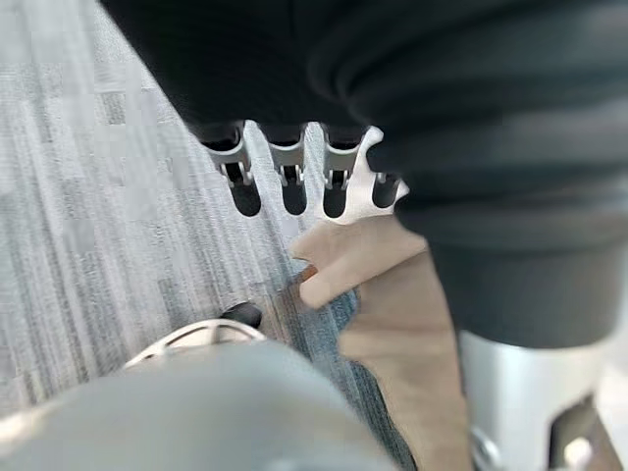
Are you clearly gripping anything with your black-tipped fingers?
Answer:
No, your fingers do not appear to be gripping anything.
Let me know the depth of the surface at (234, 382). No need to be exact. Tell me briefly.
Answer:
Measured from the camera, the surface at (234, 382) is 17 cm away.
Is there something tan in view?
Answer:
Yes, there is a tan, irregularly shaped thing below the fingers.
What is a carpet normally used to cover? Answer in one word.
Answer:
Floor
